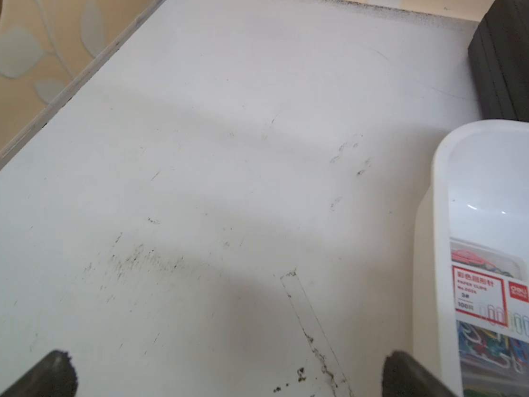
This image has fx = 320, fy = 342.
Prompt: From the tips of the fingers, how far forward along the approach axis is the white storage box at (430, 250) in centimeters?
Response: 7.5

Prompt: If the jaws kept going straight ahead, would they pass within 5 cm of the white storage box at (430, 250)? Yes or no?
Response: no

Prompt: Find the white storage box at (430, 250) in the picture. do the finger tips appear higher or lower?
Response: lower

